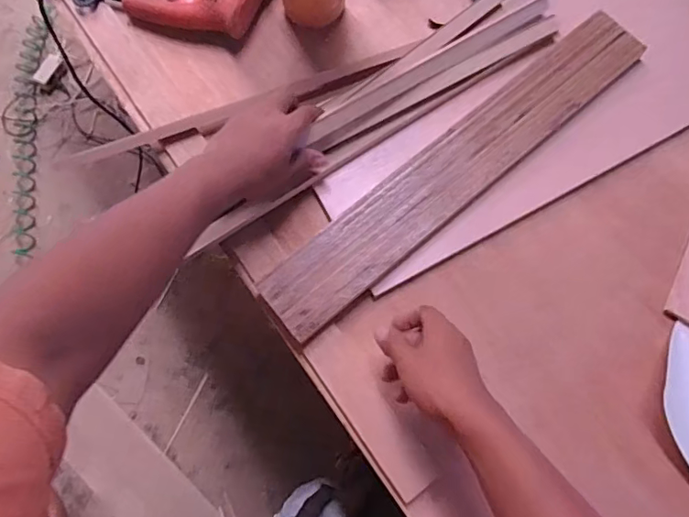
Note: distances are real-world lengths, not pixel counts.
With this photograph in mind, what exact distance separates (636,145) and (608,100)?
0.068m

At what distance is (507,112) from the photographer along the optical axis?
1.999 ft

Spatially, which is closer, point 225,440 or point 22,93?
point 225,440

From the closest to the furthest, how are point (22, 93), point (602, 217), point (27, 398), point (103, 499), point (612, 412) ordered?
point (27, 398)
point (612, 412)
point (602, 217)
point (103, 499)
point (22, 93)

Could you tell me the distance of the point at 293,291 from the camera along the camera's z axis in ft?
1.815

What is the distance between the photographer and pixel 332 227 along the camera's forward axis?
0.573 metres

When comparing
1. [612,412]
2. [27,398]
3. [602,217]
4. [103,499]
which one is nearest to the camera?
[27,398]

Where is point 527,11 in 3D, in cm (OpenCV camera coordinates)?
(24.7, -33.2, 65.3)

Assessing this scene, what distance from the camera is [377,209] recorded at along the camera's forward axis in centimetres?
57.6

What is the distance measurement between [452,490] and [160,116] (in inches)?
21.46

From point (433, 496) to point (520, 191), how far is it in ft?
1.145

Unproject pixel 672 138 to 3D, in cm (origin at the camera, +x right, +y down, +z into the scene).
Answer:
(42.6, -15.6, 63.6)

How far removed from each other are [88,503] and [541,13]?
1461mm

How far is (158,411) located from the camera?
1.393 metres

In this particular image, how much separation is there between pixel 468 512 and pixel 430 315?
0.198m

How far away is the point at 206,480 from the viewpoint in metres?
1.358

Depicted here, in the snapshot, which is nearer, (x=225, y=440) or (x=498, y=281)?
(x=498, y=281)

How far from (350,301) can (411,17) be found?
41.6 cm

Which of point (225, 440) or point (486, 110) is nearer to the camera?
point (486, 110)

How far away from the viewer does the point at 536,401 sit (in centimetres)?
54.9

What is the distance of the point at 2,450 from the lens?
0.778ft

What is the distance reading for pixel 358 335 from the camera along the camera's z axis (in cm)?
56.6

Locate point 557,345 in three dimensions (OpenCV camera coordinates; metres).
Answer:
(0.235, 0.094, 0.558)
